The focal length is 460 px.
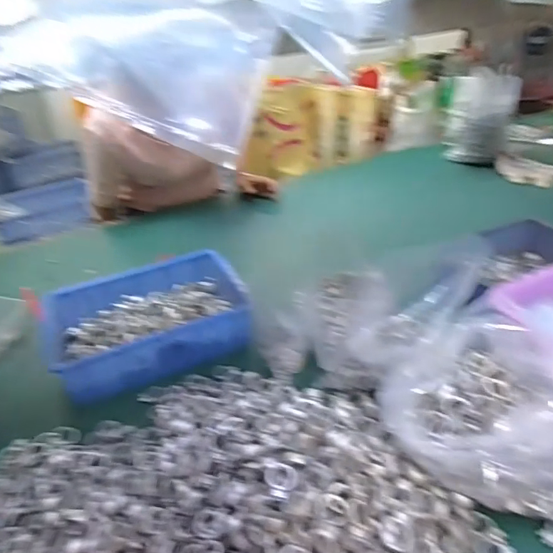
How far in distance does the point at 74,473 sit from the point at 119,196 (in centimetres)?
83.8

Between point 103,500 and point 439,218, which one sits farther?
point 439,218

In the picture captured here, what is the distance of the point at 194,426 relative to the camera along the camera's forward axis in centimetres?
57.0

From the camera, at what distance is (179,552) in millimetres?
450

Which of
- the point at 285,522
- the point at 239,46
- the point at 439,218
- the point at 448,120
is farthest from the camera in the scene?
the point at 448,120

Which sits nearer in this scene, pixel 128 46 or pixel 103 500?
pixel 128 46

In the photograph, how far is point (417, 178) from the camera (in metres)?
1.31

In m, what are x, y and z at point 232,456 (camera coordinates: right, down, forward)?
(-0.048, 0.198, 0.508)

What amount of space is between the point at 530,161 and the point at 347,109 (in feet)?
5.14

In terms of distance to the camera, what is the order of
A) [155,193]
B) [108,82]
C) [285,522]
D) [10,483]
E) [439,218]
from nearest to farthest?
[108,82] < [285,522] < [10,483] < [439,218] < [155,193]

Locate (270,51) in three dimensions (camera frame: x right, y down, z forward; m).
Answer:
(-0.004, -0.171, 0.351)

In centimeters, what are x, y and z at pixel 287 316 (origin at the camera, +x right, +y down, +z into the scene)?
(1.7, 6.0, 69.7)

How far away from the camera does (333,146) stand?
2719 millimetres

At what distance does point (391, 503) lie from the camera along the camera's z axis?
428mm

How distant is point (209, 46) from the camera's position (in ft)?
1.08

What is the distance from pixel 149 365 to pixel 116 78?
47.3 centimetres

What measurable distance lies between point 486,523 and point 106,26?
550 mm

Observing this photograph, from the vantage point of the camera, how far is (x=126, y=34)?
0.31 meters

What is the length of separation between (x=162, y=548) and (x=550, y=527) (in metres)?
0.38

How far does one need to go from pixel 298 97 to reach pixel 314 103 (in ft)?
0.44

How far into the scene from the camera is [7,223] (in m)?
2.37

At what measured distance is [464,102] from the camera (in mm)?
2617

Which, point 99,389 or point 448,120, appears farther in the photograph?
point 448,120
